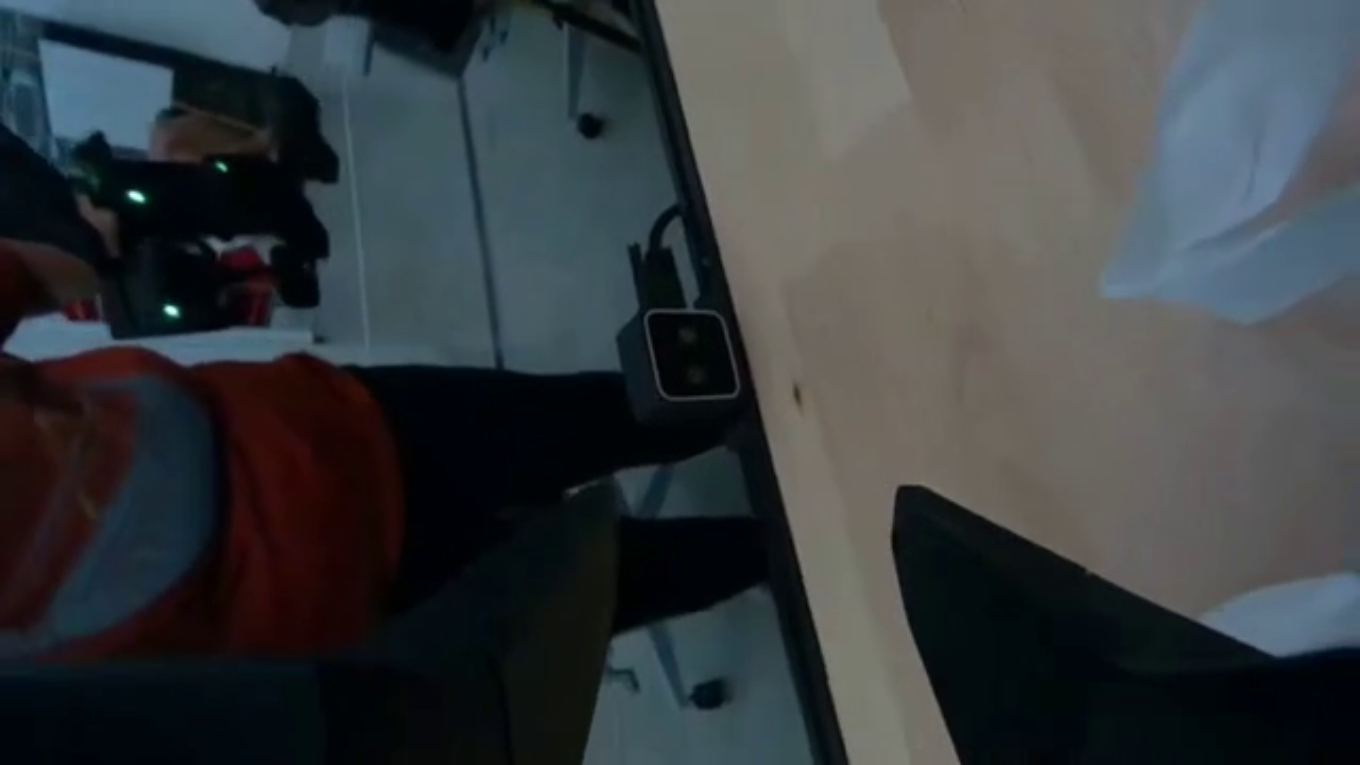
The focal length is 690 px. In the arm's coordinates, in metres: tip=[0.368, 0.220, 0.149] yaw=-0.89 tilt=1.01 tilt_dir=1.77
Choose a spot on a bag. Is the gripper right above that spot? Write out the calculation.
Bag: pixel (1244, 230)
Spot straight below the gripper: (1144, 465)
Gap right in the image ~ 0.026 m
Gap up in the image ~ 0.062 m
Image right, in the arm's axes = (cos(yaw), sin(yaw)) = (cos(-0.89), sin(-0.89)) = (0.629, -0.777)
Image up, in the arm's axes = (-sin(yaw), cos(yaw)) = (0.777, 0.629)
Move = gap right * image right + gap up * image up = 0.026 * (0.629, -0.777) + 0.062 * (0.777, 0.629) = (0.065, 0.019) m
New position = tip + move = (0.368, 0.220) + (0.065, 0.019) = (0.433, 0.239) m
Length of the move = sqrt(0.065**2 + 0.019**2) = 0.068 m
Lined up (within 0.02 m)? 0.068 >= 0.02, so no
